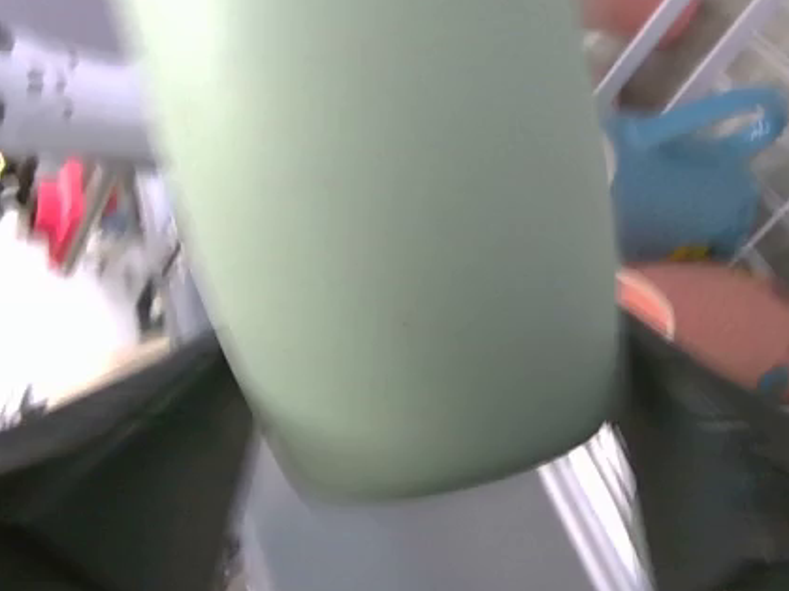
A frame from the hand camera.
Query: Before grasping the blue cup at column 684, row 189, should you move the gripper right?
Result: Yep.
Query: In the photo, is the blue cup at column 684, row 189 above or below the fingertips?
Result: Above.
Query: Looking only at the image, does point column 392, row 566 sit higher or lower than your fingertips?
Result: Lower.
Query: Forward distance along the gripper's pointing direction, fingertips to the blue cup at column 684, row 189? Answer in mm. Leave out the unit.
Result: 155
